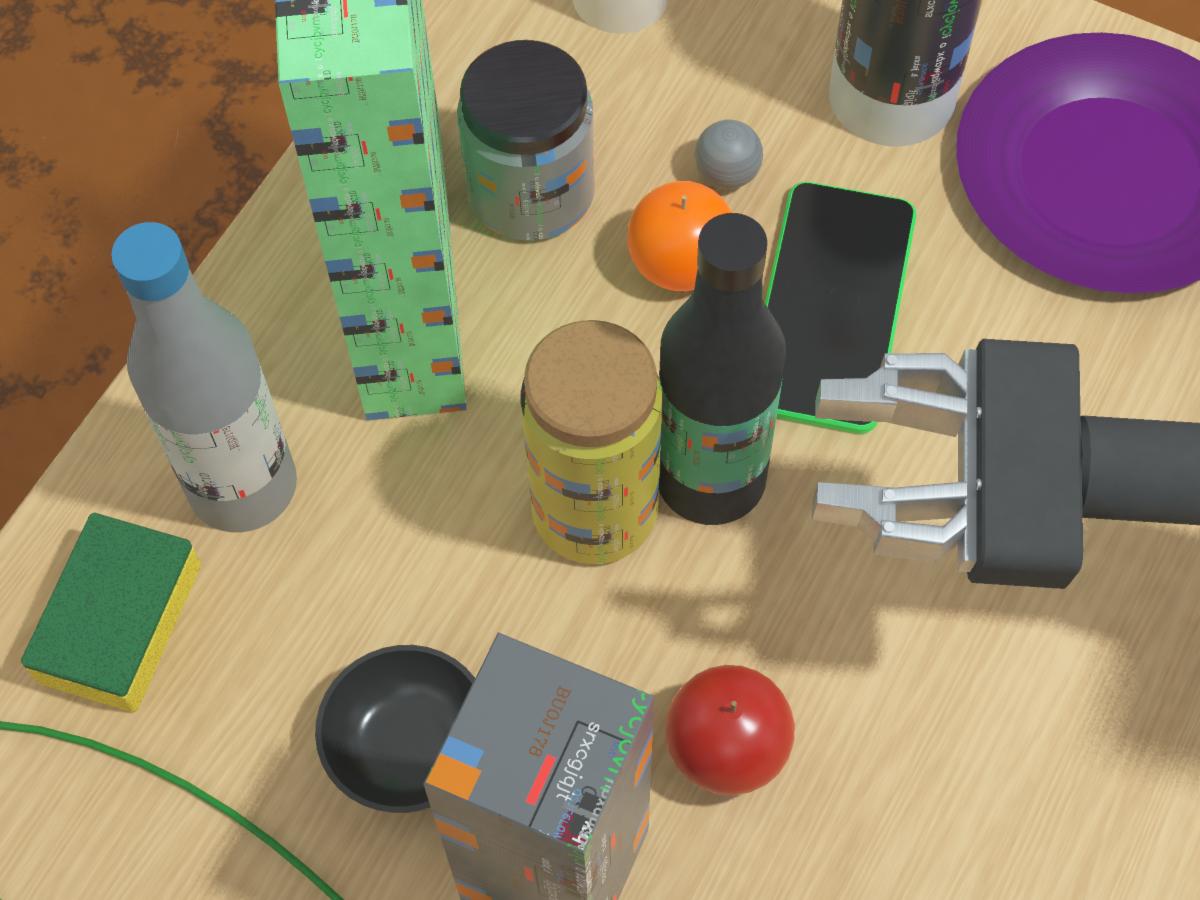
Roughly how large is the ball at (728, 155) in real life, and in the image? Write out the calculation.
Physical span ~ 3.8 cm
Endpoints: (728, 120), (728, 188)
Apparent span = 188 - 120 = 68 px
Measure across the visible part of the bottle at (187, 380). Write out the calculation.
Physical span ~ 5.8 cm
Endpoints: (141, 402), (254, 350)
Apparent span = sqrt((254 - 141)**2 + (402 - 350)**2) = 124 px
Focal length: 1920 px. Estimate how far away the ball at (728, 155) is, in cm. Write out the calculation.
Depth = focal length * physical span / apparent span = 1920 * 3.8 / 68 = 107.3 cm
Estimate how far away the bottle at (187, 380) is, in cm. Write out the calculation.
Depth = focal length * physical span / apparent span = 1920 * 5.8 / 124 = 89.8 cm
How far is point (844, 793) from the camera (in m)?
0.957
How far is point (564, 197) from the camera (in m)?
1.070
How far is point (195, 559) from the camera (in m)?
1.002
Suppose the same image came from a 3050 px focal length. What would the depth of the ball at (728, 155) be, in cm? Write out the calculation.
Depth = focal length * physical span / apparent span = 3050 * 3.8 / 68 = 170.4 cm
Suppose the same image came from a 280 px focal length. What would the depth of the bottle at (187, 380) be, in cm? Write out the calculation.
Depth = focal length * physical span / apparent span = 280 * 5.8 / 124 = 13.1 cm
